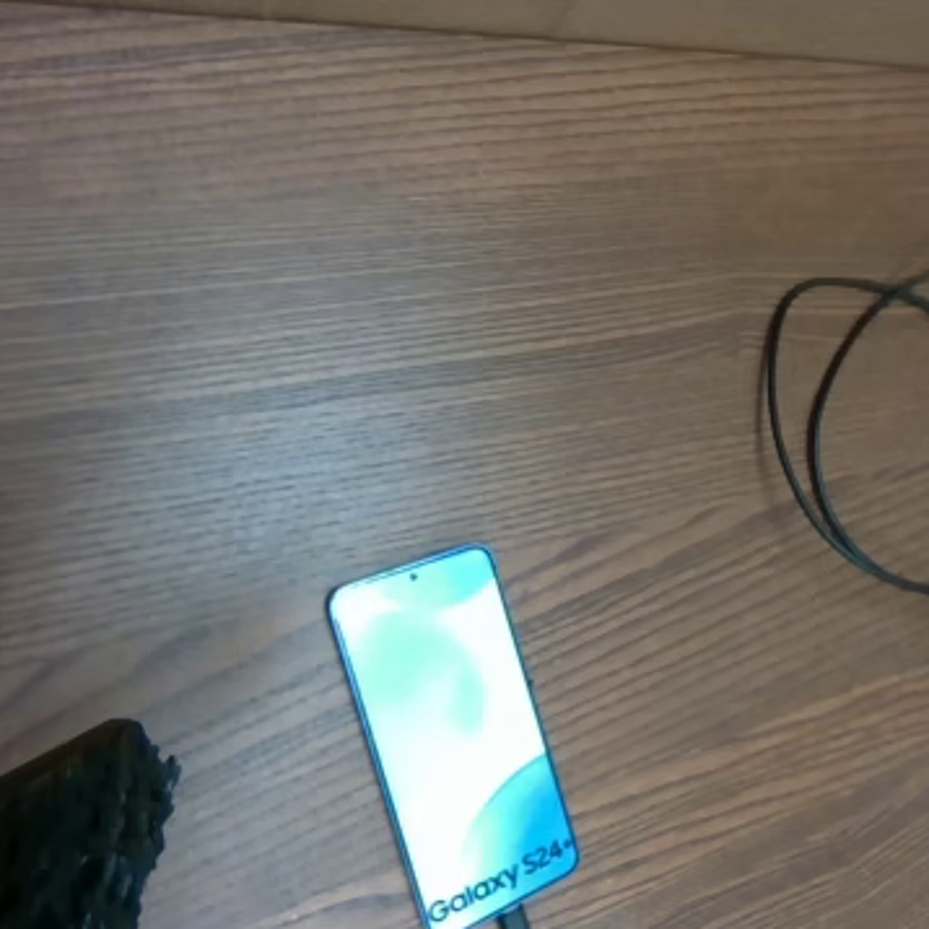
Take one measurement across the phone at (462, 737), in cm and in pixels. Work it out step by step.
True size ≈ 7.5 cm
Endpoints: (374, 764), (538, 715)
Apparent size = √((538 - 374)² + (764 - 715)²) = 171 px
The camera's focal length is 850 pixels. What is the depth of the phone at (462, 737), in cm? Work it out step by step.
Depth = focal length · true size / apparent size = 850 · 7.5 / 171 = 37.3 cm
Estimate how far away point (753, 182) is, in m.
0.491
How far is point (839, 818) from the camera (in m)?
0.469
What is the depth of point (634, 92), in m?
0.461
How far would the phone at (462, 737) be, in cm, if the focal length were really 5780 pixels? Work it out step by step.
Depth = focal length · true size / apparent size = 5780 · 7.5 / 171 = 253.5 cm
